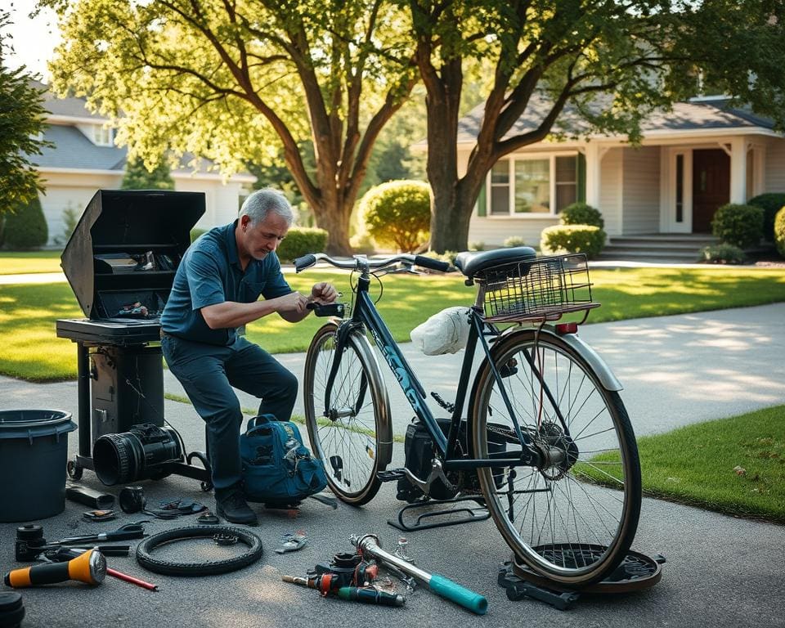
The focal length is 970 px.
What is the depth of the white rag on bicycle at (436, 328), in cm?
461.3
